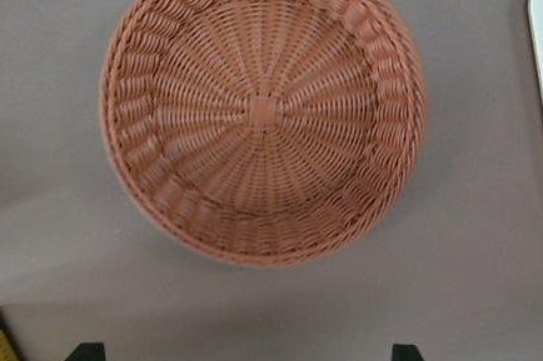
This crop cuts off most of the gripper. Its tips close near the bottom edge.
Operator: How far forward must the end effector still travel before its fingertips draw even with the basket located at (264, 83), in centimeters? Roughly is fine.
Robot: 32 centimeters
